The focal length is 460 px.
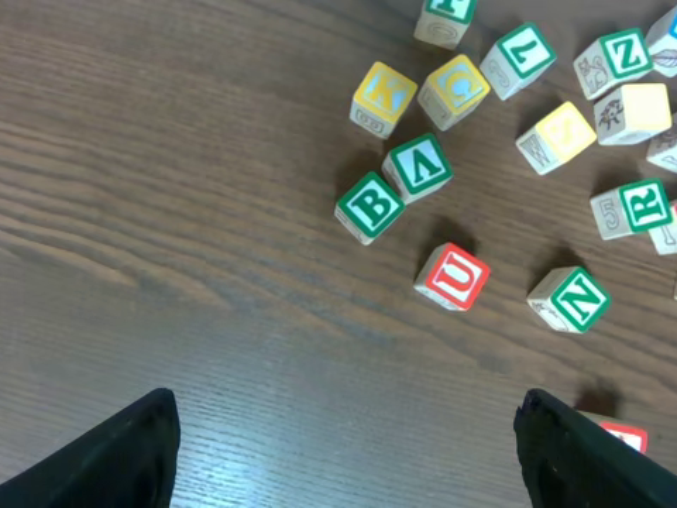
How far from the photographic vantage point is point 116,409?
0.277 m

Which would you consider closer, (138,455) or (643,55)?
(138,455)

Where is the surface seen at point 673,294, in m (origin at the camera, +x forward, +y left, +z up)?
(0.304, -0.227, -0.027)

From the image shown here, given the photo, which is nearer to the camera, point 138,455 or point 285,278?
point 138,455

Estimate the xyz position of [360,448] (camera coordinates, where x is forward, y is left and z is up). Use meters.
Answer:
(0.282, -0.014, -0.120)

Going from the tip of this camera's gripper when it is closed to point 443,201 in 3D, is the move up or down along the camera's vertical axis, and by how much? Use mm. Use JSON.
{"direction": "up", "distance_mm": 69}

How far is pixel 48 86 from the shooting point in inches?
11.66

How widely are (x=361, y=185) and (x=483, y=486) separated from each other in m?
0.201

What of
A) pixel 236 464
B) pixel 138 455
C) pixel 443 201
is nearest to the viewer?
pixel 138 455

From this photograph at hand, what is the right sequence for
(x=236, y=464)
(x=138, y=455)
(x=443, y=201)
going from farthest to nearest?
(x=443, y=201) > (x=236, y=464) > (x=138, y=455)

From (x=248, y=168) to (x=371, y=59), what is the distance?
0.112 meters

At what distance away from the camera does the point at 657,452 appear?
292 millimetres

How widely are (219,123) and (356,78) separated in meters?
0.096

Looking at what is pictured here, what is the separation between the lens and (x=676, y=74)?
1.032 feet

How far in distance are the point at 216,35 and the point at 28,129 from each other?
134 millimetres

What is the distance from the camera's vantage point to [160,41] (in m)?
0.304

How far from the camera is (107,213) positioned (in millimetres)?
289

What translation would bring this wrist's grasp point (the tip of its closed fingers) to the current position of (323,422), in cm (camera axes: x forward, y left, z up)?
(18.8, 0.9, -7.0)

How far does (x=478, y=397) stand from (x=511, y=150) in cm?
16.5

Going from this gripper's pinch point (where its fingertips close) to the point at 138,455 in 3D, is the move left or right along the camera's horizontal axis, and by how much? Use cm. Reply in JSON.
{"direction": "left", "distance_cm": 3.6}

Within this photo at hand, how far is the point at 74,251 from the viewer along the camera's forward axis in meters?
0.286

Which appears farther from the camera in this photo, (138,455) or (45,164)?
(45,164)

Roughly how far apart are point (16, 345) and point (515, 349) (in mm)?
310

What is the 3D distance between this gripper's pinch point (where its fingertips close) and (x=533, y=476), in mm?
39

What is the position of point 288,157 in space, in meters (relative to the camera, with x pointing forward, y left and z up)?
(0.300, 0.033, 0.063)

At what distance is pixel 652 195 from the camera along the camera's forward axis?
27.9 cm

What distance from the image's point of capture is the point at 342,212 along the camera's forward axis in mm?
272
